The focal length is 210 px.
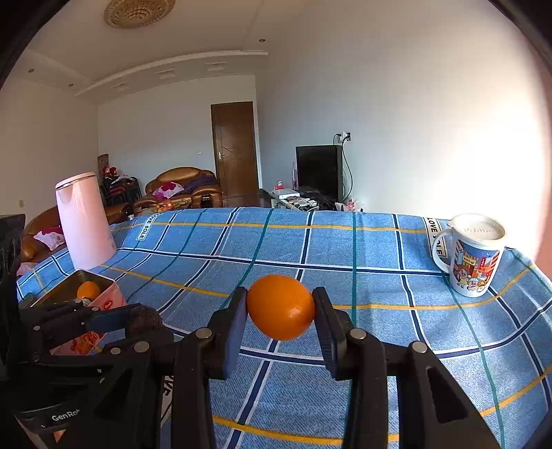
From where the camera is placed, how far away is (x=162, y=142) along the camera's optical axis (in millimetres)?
3443

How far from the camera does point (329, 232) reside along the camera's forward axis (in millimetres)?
345

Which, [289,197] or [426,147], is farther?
[289,197]

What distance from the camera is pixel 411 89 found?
0.790m

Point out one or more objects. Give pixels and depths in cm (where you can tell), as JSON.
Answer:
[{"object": "printed mug", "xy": [472, 256]}, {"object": "tin", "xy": [110, 301], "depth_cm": 20.3}, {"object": "tall pink kettle", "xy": [84, 221]}]

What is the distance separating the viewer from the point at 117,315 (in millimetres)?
124

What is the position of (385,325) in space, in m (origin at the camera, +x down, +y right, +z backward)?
(0.093, 0.115, -0.193)

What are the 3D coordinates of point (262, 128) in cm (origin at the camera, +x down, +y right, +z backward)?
(-215.3, -32.2, -377.1)

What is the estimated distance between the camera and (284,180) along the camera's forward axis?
3.108 meters

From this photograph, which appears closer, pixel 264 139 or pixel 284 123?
pixel 284 123

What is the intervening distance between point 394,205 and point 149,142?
4.285m

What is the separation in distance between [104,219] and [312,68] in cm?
222.3

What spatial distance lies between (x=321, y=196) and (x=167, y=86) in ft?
13.011

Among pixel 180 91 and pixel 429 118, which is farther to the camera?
pixel 180 91

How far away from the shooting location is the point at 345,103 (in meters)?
1.380

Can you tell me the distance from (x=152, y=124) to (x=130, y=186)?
1.320 m

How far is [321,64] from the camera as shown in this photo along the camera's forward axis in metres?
1.481

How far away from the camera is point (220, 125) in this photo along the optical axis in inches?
149.45
